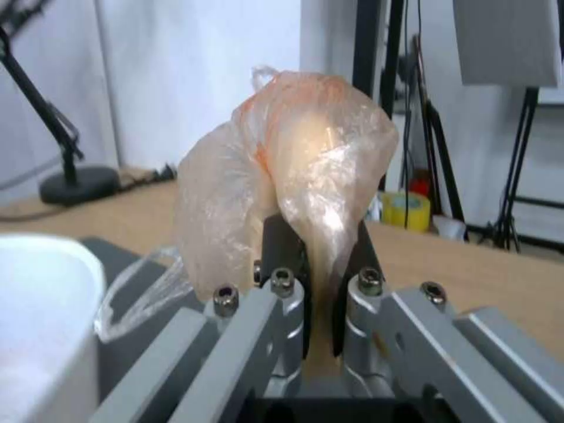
**The point at (x=426, y=265) is how far from the camera?
1. 15.8 inches 2. 7.4 inches**
1.

**The point at (x=245, y=132) is how far from the camera?
1. 12.1 inches 2. 5.5 inches 3. 57.7 inches 4. 26.4 inches**
2.

**The point at (x=285, y=271) is how far from the camera?
1. 1.9 inches 2. 0.5 inches 3. 1.0 inches 4. 3.9 inches**
4.

**The point at (x=30, y=43) is how far from the camera?
1. 18.0 inches 2. 31.5 inches**
2.

